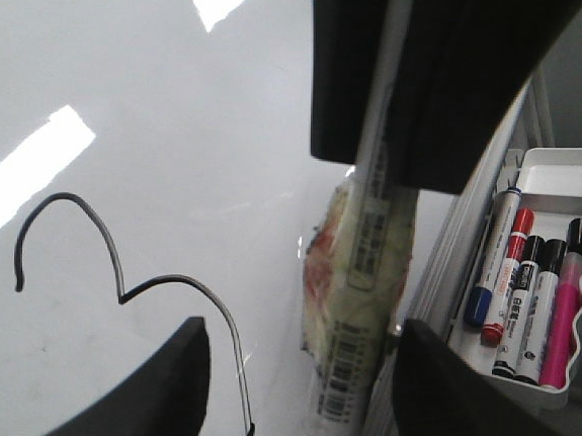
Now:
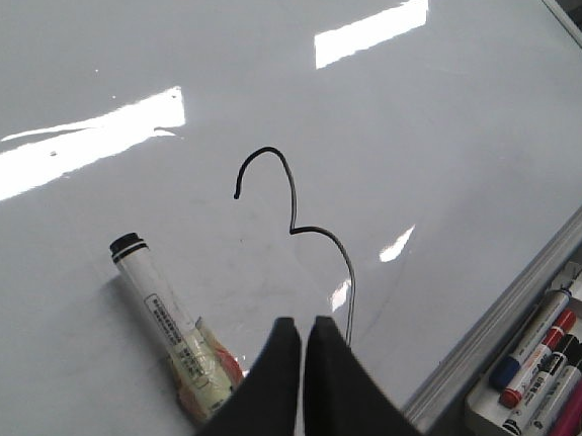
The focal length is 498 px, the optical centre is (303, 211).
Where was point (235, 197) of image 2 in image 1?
[18, 290]
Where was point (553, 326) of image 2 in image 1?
[512, 233]
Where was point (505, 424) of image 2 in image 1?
[495, 368]
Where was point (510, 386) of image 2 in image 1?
[488, 321]
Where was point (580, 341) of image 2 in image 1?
[545, 239]
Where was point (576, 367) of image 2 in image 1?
[550, 271]
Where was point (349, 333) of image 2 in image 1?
[247, 401]
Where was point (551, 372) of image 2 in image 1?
[525, 288]
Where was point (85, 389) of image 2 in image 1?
out of view
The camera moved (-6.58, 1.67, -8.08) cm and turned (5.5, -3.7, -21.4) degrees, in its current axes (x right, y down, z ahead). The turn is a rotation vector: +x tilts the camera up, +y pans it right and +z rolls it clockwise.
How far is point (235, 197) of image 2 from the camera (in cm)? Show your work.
Same point in image 1: (18, 290)
Lens distortion: small
Without the rotation = (18, 290) rotated by (-5.5, 3.7, 21.4) degrees = (39, 233)
Disparity in x = 39 - 235 = -196 px
Pixels from centre = 39 - 303 = -264 px
Depth = (focal length * move right - pixels from centre * move ahead) / disparity = (498 * (-6.58) - (-264) * (-8.08)) / (-196) = (-3276.84 - 2133.12) / (-196) = -5409.96 / (-196) = 27.6 cm
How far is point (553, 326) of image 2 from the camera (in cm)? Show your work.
Same point in image 1: (512, 233)
Lens distortion: small
Without the rotation = (512, 233) rotated by (-5.5, 3.7, 21.4) degrees = (521, 366)
Disparity in y = 366 - 326 = 40 px
Pixels from centre = 366 - 211 = 155 px
Depth = (focal length * move down - pixels from centre * move ahead) / disparity = (498 * 1.67 - 155 * (-8.08)) / 40 = (831.66 - (-1252.4)) / 40 = 2084.06 / 40 = 52.1 cm
